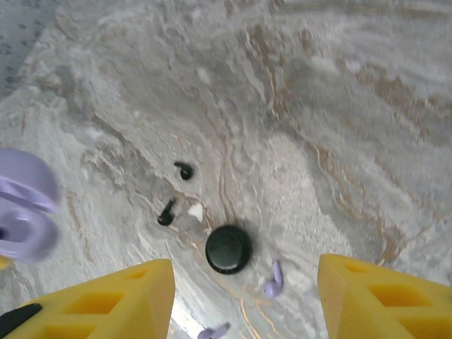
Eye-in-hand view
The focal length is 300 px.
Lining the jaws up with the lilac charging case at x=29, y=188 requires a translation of three inches left and zero inches up.
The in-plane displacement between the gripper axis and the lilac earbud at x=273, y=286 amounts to one inch right and six inches down.
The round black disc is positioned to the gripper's left.
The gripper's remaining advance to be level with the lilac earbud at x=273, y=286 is five inches.
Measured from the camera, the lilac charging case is five inches away.
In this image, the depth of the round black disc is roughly twelve inches.
